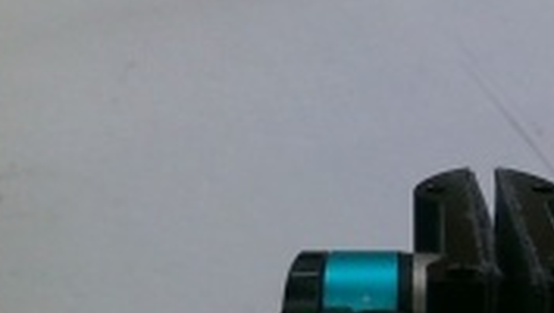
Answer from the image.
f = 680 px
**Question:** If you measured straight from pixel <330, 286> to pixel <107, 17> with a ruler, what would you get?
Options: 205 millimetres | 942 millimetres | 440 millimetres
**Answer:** 205 millimetres

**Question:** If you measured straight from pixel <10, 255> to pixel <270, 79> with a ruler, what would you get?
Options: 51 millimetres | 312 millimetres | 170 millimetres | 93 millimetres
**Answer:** 93 millimetres

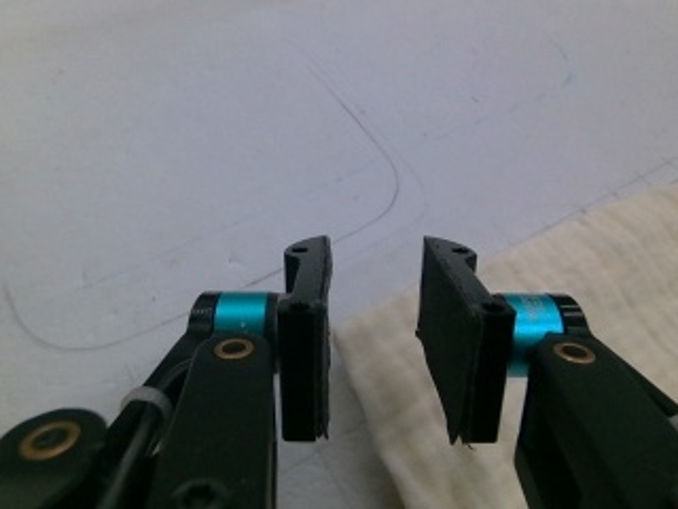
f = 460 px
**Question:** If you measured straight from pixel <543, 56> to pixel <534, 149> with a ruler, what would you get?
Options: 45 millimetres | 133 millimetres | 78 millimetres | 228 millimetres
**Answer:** 78 millimetres

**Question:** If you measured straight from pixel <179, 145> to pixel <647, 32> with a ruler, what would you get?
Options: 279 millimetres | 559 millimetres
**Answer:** 279 millimetres

